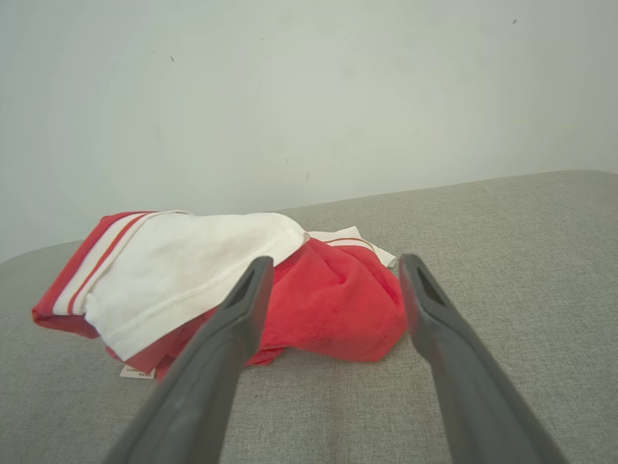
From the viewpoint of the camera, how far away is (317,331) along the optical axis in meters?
0.19

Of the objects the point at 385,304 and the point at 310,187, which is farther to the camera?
the point at 310,187

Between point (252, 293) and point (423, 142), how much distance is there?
1.889ft

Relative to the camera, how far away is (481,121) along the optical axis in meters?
0.55

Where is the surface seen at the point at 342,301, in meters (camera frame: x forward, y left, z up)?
(0.197, -0.022, -0.044)

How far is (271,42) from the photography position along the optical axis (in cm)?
56.5

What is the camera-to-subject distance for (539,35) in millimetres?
483

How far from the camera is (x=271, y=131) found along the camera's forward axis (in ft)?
2.06

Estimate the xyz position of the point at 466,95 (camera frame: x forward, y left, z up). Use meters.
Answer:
(0.540, -0.278, 0.242)

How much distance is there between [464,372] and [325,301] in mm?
136

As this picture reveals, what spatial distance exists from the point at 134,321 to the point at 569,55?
0.70m

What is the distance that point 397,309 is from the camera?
205mm

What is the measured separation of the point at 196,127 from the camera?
2.130ft

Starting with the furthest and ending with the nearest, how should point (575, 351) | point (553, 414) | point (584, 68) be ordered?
point (584, 68)
point (575, 351)
point (553, 414)

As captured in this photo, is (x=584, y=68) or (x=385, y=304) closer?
(x=385, y=304)

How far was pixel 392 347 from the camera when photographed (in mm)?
210

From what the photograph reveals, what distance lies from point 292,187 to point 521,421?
2.076ft

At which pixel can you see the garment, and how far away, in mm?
(192, 276), 218 mm
